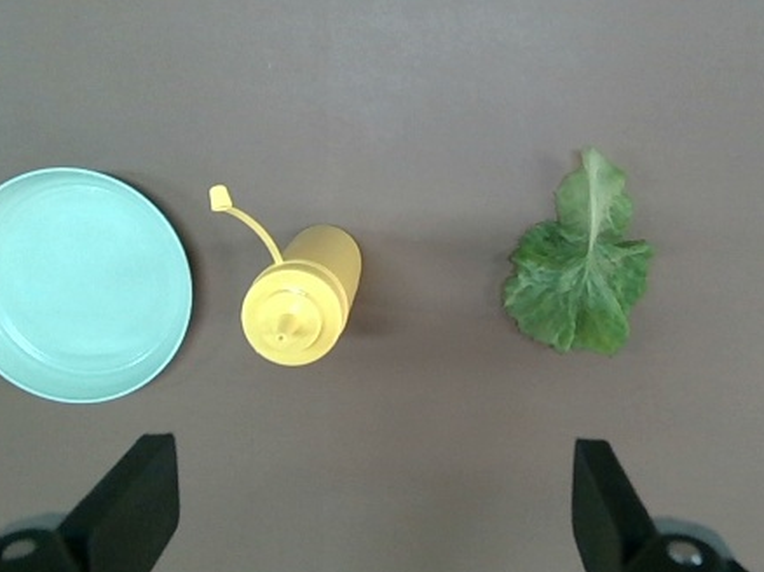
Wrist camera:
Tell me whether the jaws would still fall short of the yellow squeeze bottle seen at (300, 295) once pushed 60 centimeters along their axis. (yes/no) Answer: No.
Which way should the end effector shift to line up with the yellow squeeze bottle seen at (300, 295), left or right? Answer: Left.
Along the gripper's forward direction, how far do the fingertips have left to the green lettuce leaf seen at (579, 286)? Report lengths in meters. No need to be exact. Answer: 0.39 meters.
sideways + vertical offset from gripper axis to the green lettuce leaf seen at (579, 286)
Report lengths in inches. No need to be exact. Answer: Right by 6 inches / down by 2 inches.
